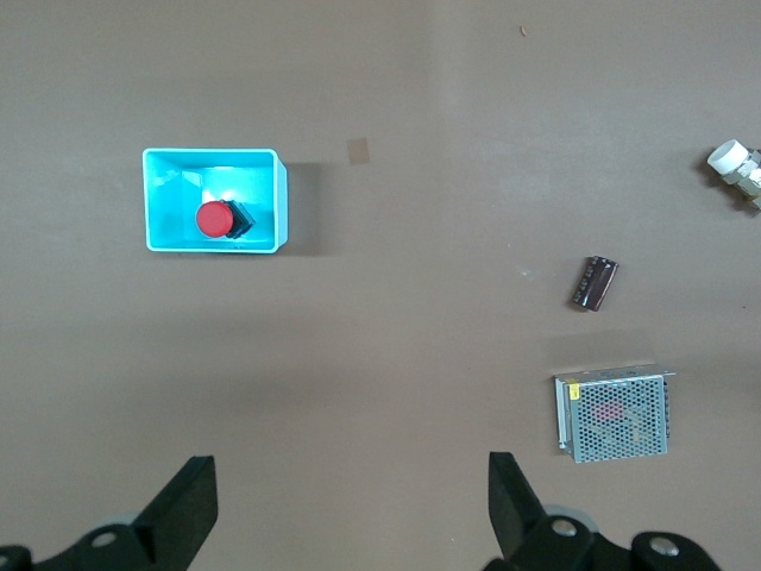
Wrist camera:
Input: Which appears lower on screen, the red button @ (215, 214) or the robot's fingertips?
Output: The robot's fingertips
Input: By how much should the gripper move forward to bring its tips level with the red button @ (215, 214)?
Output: 32.5 cm
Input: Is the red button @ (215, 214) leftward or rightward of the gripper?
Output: Left
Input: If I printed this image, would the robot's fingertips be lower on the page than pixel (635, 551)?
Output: No
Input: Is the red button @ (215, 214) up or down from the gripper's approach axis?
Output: Up
